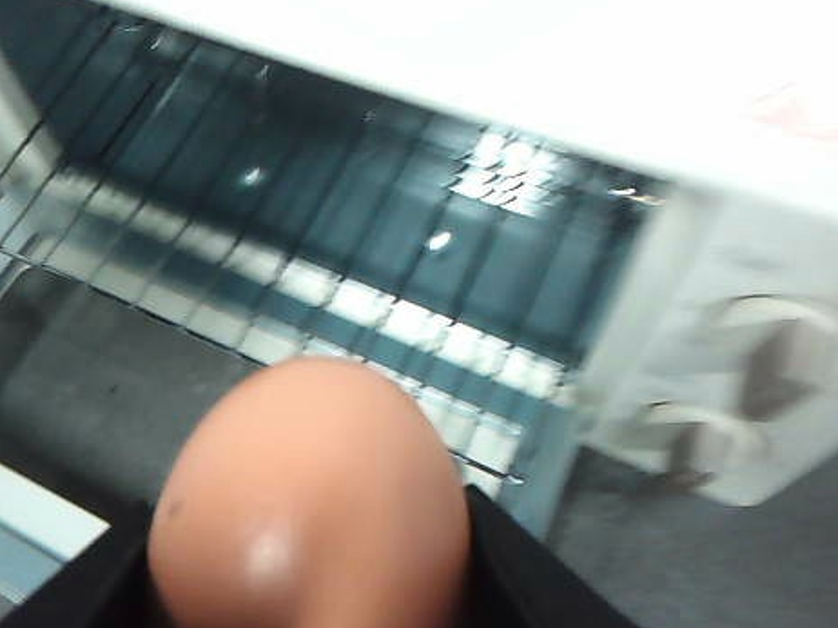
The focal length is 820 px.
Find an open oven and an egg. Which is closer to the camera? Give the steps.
Open oven: pixel (434, 19), depth ~ 20.8 cm
Egg: pixel (307, 565), depth ~ 8.9 cm
Depths: 8.9 < 20.8
Closer to the camera: egg
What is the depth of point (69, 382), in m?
0.399
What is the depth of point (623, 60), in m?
0.196
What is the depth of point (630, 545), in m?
0.339
